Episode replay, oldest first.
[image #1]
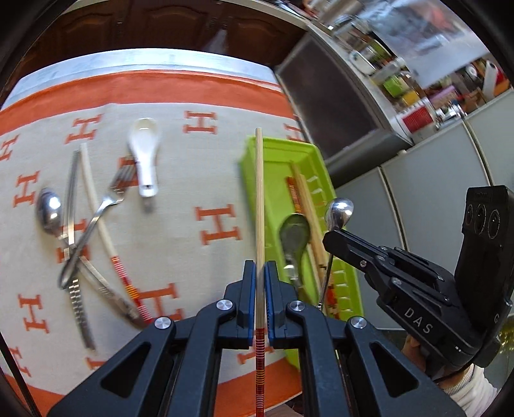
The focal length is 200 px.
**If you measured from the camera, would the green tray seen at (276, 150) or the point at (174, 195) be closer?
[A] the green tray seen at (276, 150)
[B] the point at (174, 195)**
[B]

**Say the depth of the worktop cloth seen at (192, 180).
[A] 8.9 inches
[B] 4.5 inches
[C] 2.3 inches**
[A]

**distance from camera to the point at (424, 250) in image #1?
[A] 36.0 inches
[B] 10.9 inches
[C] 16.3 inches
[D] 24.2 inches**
[C]

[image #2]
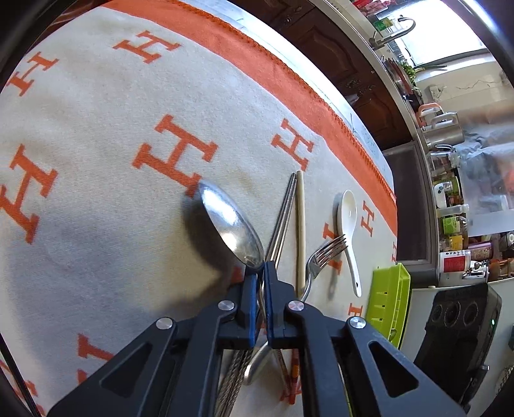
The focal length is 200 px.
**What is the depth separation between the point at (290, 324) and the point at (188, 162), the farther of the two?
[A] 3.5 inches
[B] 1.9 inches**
[B]

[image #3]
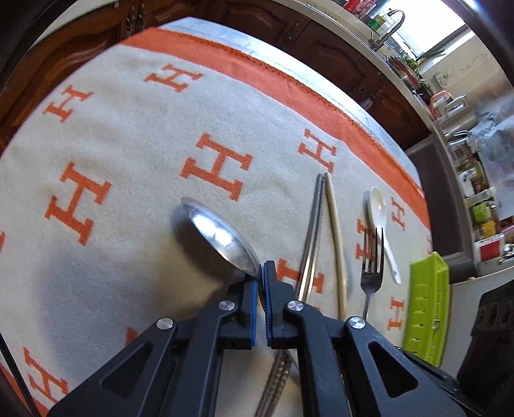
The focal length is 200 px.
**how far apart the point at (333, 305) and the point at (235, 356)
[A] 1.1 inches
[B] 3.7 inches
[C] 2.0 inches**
[B]

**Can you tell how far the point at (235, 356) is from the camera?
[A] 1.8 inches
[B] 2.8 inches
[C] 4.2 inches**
[C]

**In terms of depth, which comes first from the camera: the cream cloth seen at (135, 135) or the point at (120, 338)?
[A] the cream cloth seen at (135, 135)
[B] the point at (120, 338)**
[B]

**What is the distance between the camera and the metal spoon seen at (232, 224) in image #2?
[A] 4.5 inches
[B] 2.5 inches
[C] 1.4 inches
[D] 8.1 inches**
[A]

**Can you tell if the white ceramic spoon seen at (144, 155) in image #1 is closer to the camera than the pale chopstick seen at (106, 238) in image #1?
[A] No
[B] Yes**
[A]

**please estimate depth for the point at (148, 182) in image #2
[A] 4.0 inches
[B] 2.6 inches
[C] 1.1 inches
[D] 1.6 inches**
[A]

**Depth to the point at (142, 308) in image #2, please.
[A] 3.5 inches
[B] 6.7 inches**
[A]

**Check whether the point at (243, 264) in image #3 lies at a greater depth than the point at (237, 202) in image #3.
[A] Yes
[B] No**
[B]

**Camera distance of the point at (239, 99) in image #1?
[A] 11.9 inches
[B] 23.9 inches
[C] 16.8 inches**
[A]

